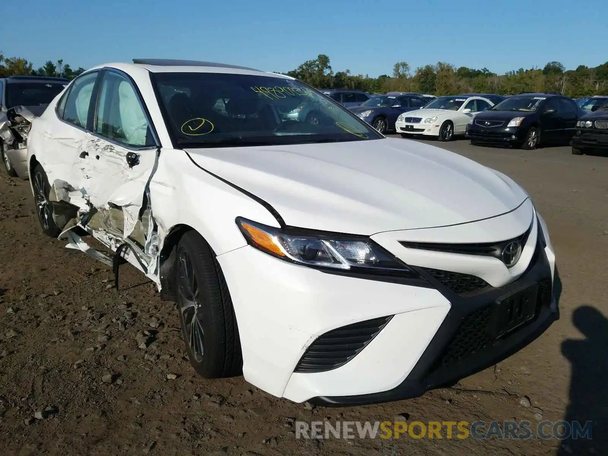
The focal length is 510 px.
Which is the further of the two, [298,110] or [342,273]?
[298,110]

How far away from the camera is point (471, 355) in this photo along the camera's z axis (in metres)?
2.19

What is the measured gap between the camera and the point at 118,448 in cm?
214

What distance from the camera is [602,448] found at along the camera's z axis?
2.12m

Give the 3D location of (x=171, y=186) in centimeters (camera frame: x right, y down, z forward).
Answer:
(-68, -21, 261)

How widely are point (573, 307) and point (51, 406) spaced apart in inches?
126

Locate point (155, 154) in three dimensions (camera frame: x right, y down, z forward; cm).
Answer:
(-82, -41, 279)

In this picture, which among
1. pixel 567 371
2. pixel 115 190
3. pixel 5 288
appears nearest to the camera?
pixel 567 371

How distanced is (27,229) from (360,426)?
4.46 m

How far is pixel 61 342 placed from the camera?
301 centimetres

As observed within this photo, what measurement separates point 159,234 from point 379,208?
1.29m

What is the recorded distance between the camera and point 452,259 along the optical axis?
206cm

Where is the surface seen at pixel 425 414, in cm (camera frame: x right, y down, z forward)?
(57, 87, 237)

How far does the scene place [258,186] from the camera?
7.51 feet

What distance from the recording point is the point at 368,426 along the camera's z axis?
2.29m

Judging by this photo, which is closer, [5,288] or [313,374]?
[313,374]

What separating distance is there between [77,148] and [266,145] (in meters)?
1.70

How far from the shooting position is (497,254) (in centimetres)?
221

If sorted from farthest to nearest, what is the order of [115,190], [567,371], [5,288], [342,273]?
[5,288], [115,190], [567,371], [342,273]

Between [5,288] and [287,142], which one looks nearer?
[287,142]

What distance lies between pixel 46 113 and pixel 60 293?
1967mm

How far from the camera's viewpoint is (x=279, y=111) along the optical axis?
11.2 feet

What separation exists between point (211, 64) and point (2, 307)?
2294 millimetres
